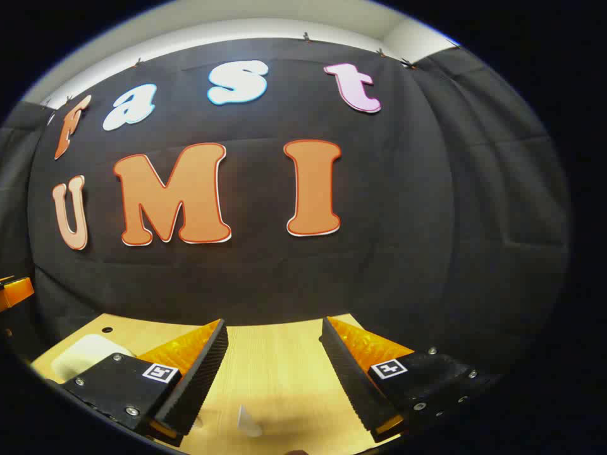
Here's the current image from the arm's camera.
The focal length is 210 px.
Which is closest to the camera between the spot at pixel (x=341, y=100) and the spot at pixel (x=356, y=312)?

spot at pixel (x=341, y=100)

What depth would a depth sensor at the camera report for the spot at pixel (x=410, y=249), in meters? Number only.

0.629

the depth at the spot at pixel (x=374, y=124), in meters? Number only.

0.562

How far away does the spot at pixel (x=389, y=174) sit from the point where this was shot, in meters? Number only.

0.616

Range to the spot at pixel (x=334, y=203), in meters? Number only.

0.589

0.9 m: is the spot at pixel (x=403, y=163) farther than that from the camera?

No.

